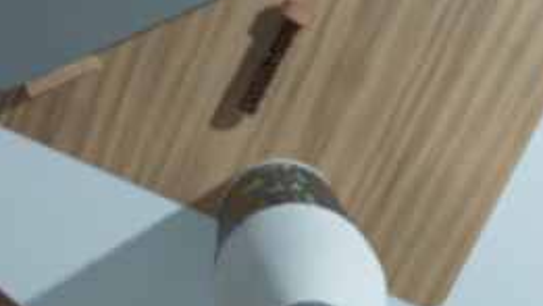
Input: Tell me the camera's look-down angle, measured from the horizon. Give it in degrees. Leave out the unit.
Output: 81
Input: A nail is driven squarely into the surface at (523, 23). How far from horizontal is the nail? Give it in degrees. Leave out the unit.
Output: 90
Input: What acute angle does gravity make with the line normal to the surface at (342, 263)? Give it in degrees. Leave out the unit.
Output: 63
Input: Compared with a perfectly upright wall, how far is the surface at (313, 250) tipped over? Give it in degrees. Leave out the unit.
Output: 27
